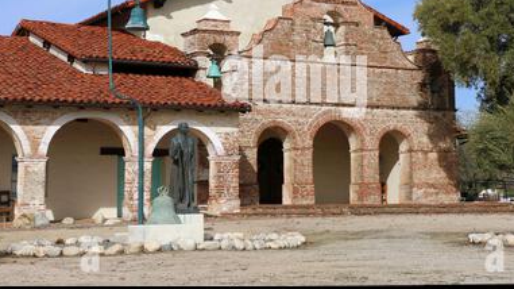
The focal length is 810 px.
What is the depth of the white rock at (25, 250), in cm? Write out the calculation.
Opposite edges: (12, 251), (35, 250)
Actual size ≈ 38.7 cm
Size in the image = √((35 − 12)² + (251 − 250)²) = 23 px
Depth = focal length × actual size / size in the image = 810 × 38.7 / 23 = 1362.9 cm
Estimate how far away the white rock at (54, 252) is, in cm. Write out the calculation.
Opposite edges: (44, 251), (61, 251)
Actual size ≈ 29.9 cm
Size in the image = 61 − 44 = 17 px
Depth = focal length × actual size / size in the image = 810 × 29.9 / 17 = 1424.6 cm
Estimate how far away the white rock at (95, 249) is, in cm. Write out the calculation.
Opposite edges: (84, 250), (103, 250)
Actual size ≈ 32.6 cm
Size in the image = 103 − 84 = 19 px
Depth = focal length × actual size / size in the image = 810 × 32.6 / 19 = 1389.8 cm
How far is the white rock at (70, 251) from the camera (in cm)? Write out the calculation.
Opposite edges: (61, 251), (81, 250)
Actual size ≈ 34.3 cm
Size in the image = √((81 − 61)² + (251 − 250)²) = 20 px
Depth = focal length × actual size / size in the image = 810 × 34.3 / 20 = 1389.1 cm
